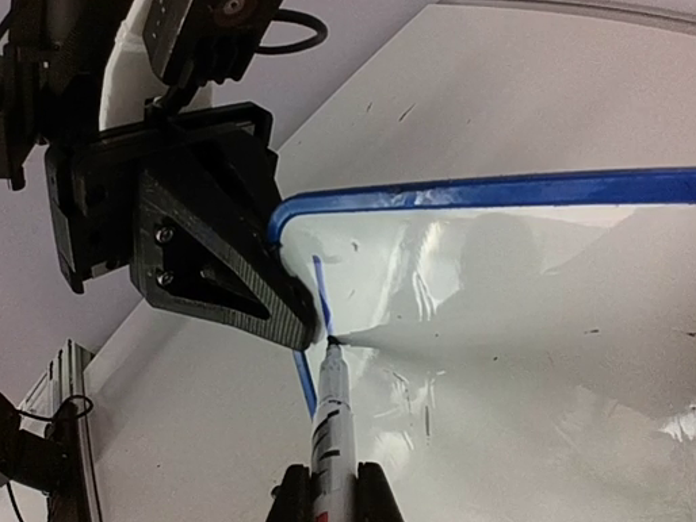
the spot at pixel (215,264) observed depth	17.5 centimeters
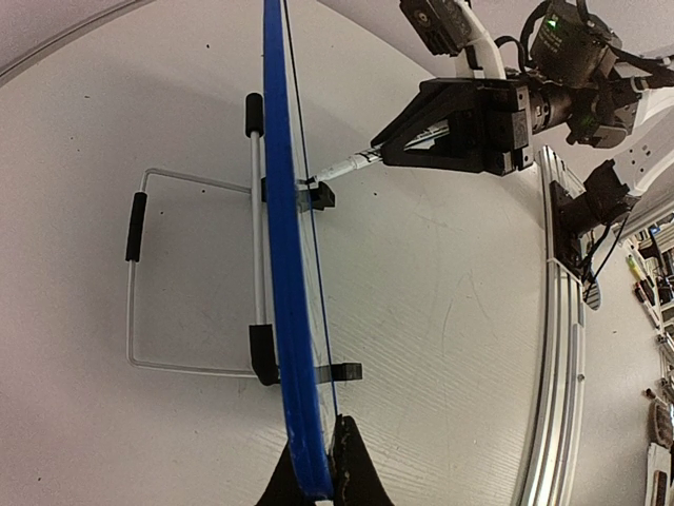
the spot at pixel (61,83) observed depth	28.2 centimeters
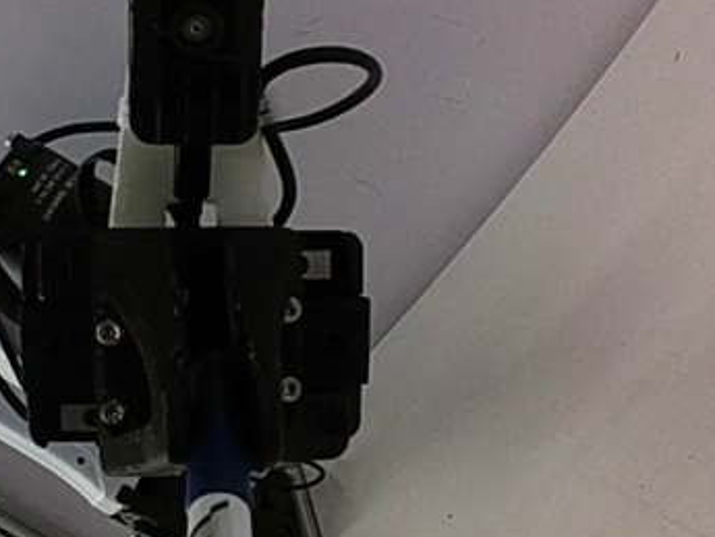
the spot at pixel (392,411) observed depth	61.1 centimeters
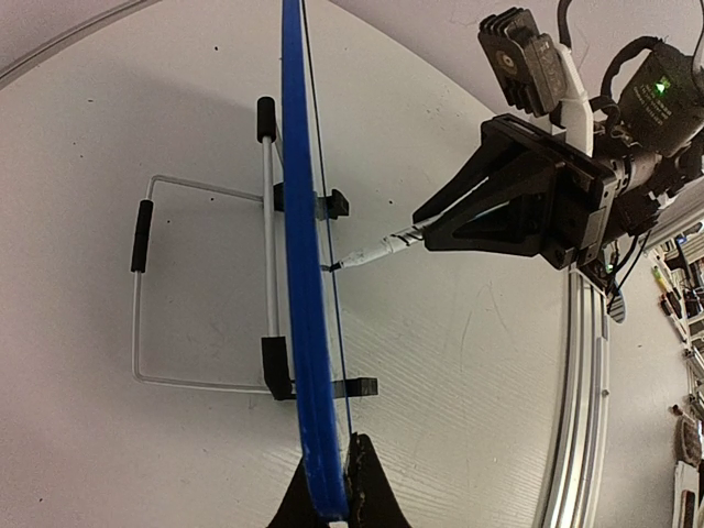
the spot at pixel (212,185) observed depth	30.8 centimeters
